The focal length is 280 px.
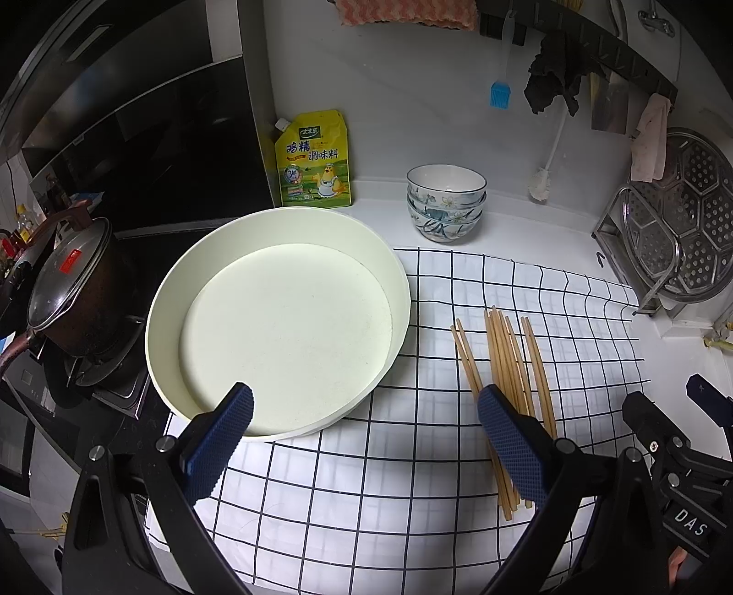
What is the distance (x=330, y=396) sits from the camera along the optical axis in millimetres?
258

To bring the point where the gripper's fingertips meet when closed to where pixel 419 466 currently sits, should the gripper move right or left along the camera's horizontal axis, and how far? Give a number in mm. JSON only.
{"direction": "right", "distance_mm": 52}

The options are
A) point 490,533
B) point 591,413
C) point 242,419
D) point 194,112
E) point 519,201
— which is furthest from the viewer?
point 519,201

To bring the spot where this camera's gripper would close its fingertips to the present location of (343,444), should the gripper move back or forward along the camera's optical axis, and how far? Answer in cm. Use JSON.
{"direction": "forward", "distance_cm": 12.3}

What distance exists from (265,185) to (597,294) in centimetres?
56.1

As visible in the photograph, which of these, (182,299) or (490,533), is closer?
(490,533)

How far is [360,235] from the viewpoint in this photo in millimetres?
330

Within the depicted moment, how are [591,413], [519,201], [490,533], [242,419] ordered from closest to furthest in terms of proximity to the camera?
[242,419] → [490,533] → [591,413] → [519,201]

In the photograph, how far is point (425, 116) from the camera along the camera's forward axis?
0.364 meters

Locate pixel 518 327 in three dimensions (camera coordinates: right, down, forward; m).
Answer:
(0.201, 0.028, 0.331)

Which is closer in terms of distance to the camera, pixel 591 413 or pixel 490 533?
pixel 490 533

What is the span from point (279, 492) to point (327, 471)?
0.054 m

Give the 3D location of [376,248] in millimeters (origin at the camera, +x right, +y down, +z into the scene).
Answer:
(12, -67, 317)

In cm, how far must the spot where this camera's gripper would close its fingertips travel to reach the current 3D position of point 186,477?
9.1

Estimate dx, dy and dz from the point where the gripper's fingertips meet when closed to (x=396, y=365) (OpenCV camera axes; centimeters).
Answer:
(3.3, 2.9, 17.3)

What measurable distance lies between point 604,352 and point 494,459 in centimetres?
24.7

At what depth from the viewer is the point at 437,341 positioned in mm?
321

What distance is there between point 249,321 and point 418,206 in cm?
26.9

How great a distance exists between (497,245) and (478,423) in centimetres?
29.7

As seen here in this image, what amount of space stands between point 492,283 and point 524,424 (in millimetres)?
322

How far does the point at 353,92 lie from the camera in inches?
13.38

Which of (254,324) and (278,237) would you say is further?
(278,237)

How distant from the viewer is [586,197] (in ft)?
1.348

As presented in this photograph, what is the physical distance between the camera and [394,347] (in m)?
0.252

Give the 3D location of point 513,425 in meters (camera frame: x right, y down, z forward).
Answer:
(0.048, 0.039, 0.077)

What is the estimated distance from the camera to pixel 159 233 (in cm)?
46.6

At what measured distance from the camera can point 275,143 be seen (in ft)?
1.291
